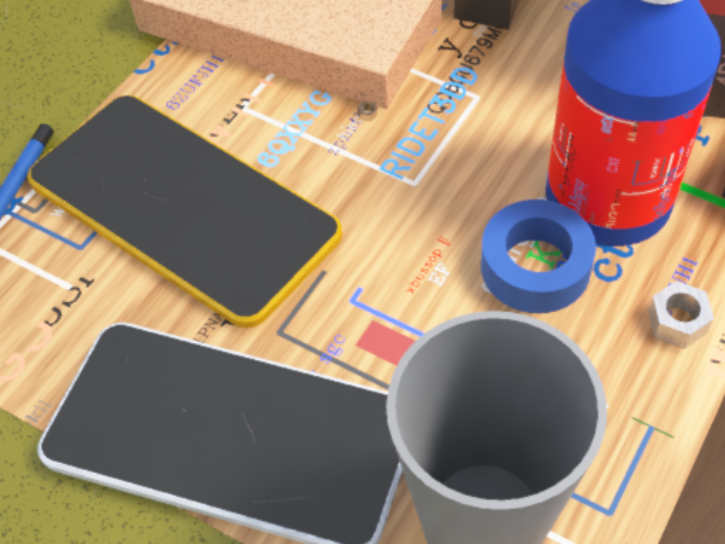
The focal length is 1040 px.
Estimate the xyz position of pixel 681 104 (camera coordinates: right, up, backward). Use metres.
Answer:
(0.134, 0.071, -0.428)

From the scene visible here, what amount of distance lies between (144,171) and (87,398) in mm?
128

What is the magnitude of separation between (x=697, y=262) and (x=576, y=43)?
13.5cm

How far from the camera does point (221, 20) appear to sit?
1.881ft

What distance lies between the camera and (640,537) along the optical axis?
16.72 inches

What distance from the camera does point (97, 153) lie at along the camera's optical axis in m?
0.549

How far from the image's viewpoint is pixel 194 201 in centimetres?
52.8

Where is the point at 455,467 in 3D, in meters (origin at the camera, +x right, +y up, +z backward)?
(0.039, -0.083, -0.439)

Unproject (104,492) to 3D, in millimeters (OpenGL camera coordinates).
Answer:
(-109, -94, -454)

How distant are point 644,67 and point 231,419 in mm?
230

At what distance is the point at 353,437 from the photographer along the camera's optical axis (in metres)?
0.450

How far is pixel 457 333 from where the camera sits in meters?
0.368

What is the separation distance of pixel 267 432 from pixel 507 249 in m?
0.148

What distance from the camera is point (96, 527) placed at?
44.5 centimetres

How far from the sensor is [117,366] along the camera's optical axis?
0.477m

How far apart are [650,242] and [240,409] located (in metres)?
0.216

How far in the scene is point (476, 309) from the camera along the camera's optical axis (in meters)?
0.493
